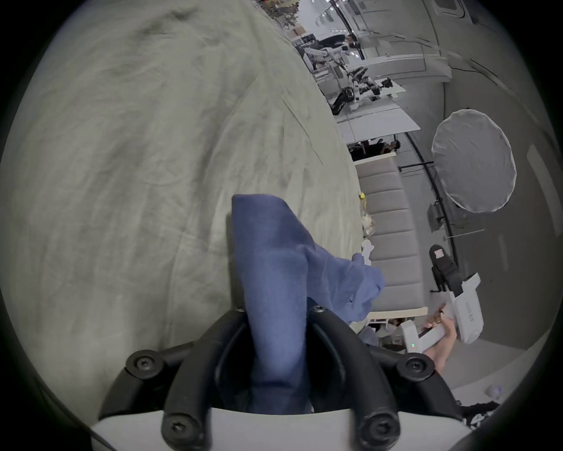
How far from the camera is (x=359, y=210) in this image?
835mm

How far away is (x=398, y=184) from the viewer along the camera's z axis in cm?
99.7

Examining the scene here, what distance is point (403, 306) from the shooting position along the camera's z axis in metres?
0.729

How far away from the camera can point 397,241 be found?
0.897m

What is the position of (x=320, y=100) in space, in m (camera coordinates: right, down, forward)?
(0.171, -0.546, 0.581)

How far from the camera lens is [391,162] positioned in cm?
108.5

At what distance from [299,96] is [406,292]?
108.2 cm

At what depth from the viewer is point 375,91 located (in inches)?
67.37

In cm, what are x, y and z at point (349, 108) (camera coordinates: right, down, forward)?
(158.5, -275.0, 308.2)

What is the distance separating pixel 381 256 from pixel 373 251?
0.063m

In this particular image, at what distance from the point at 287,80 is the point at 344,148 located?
2.611ft

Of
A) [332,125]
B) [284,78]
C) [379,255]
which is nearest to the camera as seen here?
[284,78]

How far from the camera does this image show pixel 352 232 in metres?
0.525

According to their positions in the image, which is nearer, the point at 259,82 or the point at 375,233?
the point at 259,82

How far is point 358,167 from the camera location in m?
1.235

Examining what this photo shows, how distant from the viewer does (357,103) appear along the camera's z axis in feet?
9.221

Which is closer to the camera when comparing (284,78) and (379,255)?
(284,78)

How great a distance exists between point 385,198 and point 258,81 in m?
1.153

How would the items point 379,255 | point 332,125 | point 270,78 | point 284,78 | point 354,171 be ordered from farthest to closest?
point 354,171
point 379,255
point 332,125
point 284,78
point 270,78

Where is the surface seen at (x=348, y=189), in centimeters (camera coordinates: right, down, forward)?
(26.3, -14.2, 61.4)

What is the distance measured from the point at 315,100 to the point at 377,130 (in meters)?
2.753

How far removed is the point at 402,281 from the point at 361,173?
856mm

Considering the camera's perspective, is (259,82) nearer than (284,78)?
Yes
